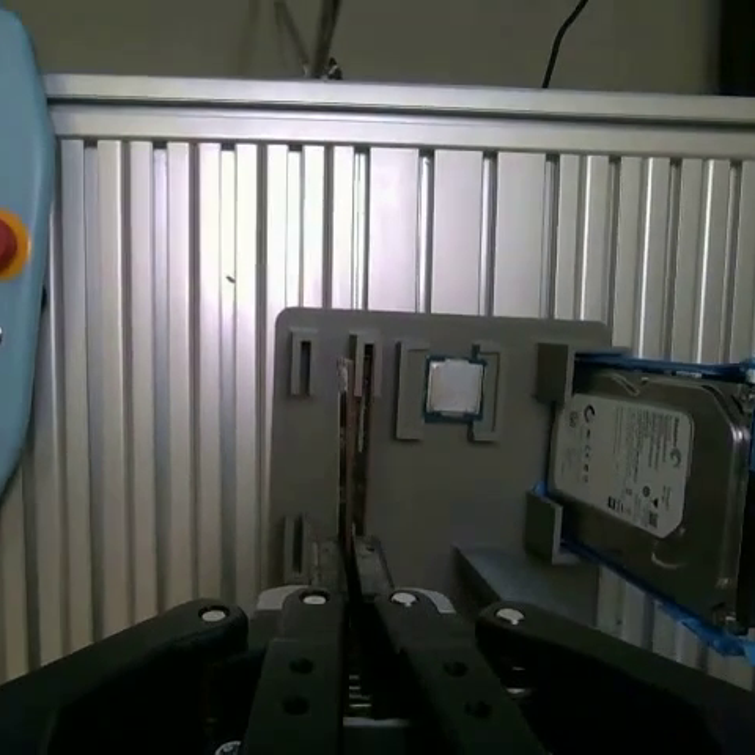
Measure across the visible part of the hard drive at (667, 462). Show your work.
Physical size: about 10.4 cm
Opposite edges: (652, 593), (678, 368)
Apparent size = sqrt((678 - 652)^2 + (593 - 368)^2) = 226 px
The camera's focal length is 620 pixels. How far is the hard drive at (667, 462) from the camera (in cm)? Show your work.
Distance from the camera = focal length * physical size / apparent size = 620 * 10.4 / 226 = 28.5 cm
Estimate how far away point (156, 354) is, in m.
0.371
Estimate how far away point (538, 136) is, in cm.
37.3
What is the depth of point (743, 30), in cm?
100.8
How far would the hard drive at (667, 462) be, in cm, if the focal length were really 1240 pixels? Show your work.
Distance from the camera = focal length * physical size / apparent size = 1240 * 10.4 / 226 = 57.1 cm
